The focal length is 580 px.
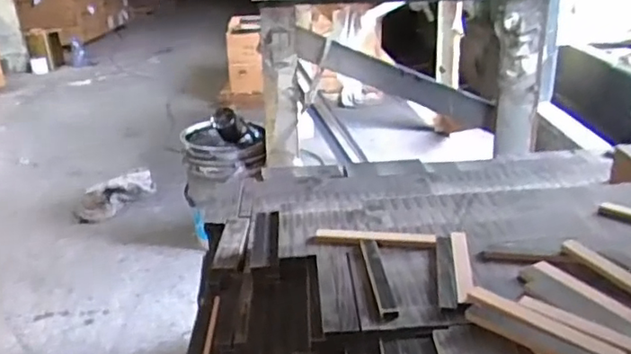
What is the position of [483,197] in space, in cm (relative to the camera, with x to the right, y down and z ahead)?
(27.5, 3.3, 95.6)

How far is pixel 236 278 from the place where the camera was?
92.1cm

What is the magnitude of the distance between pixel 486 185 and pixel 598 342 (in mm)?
580

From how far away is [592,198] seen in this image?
889mm

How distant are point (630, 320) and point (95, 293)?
1.51m

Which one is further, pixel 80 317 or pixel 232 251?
pixel 80 317

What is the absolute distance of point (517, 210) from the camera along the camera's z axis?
932mm

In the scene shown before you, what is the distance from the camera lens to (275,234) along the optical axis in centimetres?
89.3

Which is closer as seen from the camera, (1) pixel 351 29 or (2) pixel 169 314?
(2) pixel 169 314

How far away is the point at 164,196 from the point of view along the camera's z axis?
90.45 inches

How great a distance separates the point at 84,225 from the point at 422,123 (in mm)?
1581

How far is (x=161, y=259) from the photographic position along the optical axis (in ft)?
6.28

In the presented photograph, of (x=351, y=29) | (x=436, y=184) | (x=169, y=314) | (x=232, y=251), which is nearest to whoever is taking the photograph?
(x=232, y=251)

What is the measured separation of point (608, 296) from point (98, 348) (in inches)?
50.25

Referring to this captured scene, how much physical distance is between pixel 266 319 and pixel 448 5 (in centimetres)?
191.4

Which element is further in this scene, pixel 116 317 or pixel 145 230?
pixel 145 230

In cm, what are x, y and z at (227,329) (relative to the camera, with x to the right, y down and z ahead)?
(-12.4, 21.6, 82.8)

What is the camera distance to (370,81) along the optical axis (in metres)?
1.62

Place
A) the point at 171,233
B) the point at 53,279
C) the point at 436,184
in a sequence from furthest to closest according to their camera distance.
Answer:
the point at 171,233, the point at 53,279, the point at 436,184

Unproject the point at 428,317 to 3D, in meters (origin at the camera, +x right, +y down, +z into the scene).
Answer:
(0.133, 0.166, 0.688)

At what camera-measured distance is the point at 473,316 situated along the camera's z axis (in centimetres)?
67.2

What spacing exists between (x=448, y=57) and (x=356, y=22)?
425mm

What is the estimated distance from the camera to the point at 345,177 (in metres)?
1.25
